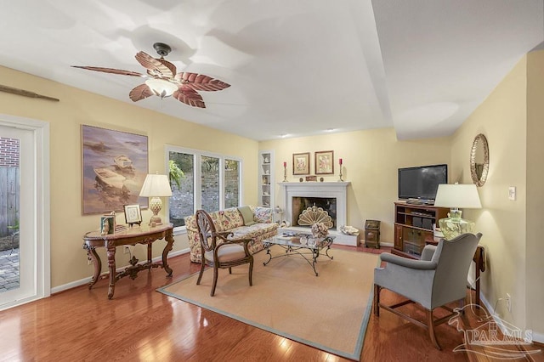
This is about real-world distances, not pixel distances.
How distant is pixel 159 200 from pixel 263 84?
240cm

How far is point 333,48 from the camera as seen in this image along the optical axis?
2090 mm

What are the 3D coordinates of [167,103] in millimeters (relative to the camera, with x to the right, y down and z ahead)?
(-1661, -1241, 3629)

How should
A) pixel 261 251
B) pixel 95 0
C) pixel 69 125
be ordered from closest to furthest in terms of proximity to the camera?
pixel 95 0
pixel 69 125
pixel 261 251

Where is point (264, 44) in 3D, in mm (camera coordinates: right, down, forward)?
(-65, -1228, 2047)

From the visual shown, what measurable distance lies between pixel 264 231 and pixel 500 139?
11.9 ft

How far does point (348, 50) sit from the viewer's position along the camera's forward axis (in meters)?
2.12

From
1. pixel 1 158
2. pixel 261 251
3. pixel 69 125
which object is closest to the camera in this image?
pixel 1 158

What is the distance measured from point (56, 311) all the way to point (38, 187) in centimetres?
143

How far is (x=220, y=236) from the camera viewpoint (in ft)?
9.41

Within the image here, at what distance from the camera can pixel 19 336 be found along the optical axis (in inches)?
79.9

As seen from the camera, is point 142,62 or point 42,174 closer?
point 142,62

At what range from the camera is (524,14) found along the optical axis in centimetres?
134

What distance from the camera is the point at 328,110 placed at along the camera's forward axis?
384cm

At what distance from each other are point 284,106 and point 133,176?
2649 mm

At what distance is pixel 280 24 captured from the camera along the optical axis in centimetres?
179

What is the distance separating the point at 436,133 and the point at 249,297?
4379 millimetres

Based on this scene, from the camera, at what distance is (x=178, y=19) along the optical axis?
1.73 meters

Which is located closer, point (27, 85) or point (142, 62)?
point (142, 62)

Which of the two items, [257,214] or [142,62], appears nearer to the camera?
[142,62]

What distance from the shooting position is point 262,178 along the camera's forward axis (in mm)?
6605

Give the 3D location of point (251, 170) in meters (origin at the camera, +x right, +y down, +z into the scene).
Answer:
(-0.58, -0.30, 6.36)

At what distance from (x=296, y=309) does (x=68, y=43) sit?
3379mm
